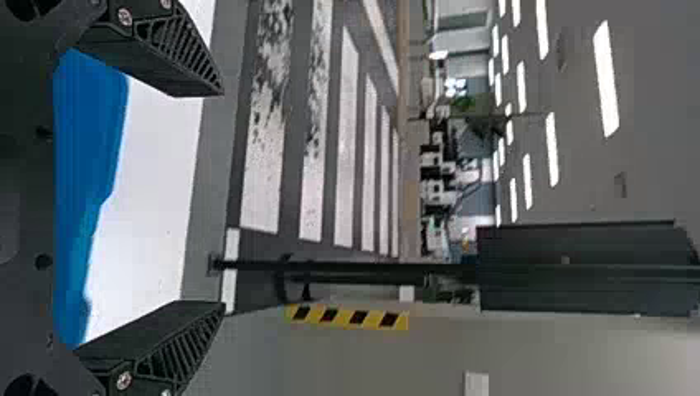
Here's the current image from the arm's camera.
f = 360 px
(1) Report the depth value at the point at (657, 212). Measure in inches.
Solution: Around 114.0 inches.
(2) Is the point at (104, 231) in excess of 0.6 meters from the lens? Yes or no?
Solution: No.
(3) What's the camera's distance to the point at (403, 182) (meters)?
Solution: Around 6.903 meters.
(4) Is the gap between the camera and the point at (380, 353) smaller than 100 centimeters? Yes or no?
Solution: No.
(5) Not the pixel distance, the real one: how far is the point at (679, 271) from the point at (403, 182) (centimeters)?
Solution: Around 574.6 centimeters.
